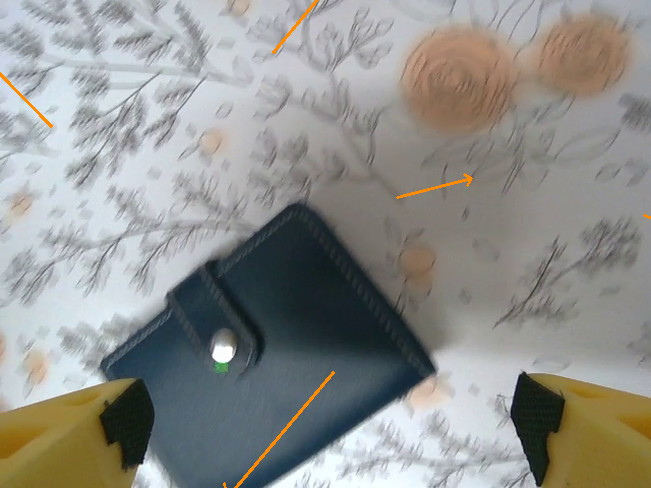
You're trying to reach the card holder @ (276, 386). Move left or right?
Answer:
Left.
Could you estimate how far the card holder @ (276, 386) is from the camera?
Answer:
5.5 inches.
